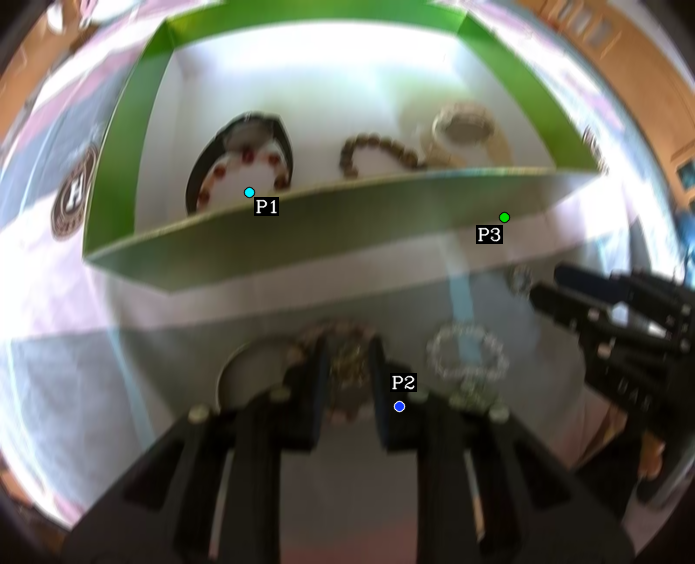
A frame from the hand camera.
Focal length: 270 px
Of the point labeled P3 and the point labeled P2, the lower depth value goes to the point labeled P2.
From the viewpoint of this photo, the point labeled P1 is 145 millimeters away.
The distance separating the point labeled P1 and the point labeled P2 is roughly 136 millimeters.
